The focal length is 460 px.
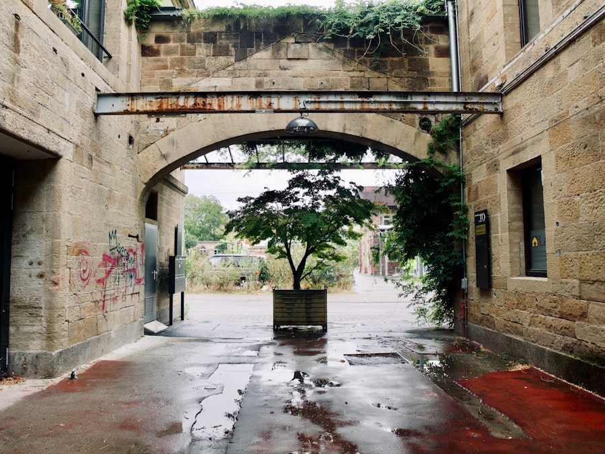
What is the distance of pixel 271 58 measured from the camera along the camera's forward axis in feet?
27.5

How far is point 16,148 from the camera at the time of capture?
5039 mm

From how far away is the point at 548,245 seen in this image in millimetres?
5483

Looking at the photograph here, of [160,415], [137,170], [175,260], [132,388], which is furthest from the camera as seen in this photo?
[175,260]

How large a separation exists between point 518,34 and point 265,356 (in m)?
5.95

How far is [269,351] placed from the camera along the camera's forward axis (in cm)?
709

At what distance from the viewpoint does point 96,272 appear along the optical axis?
6389 mm

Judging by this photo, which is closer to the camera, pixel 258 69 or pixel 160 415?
pixel 160 415

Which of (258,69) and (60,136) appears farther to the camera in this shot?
(258,69)

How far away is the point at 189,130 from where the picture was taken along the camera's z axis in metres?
8.08

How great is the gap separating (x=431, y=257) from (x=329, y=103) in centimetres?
383

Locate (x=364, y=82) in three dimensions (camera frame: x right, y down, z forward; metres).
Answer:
(1.15, -2.65, 8.41)

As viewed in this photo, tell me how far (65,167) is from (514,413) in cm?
558

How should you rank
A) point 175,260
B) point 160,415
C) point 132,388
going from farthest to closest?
1. point 175,260
2. point 132,388
3. point 160,415

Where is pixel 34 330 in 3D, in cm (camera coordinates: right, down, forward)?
(-312, 120, 529)

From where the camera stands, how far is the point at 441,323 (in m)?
9.74

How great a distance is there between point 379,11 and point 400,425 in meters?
7.15

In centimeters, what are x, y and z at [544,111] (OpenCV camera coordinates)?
(291, -139, 553)

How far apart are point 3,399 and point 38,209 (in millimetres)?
2133

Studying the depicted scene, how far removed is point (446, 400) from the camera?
4530 millimetres

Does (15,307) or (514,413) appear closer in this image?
(514,413)

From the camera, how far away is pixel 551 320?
5.39m

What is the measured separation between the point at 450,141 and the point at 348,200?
107 inches
